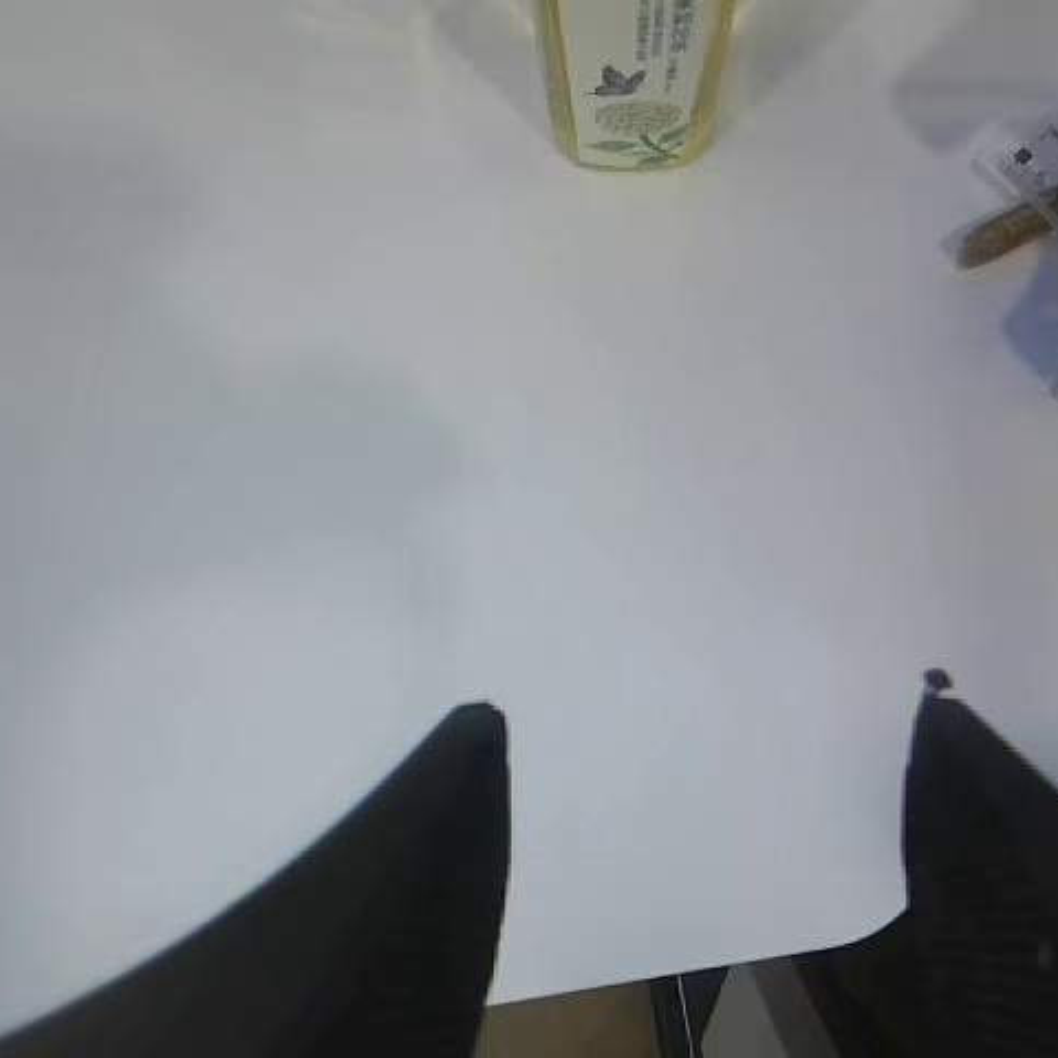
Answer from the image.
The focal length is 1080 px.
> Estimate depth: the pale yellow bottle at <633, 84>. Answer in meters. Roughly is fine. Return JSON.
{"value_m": 0.34}
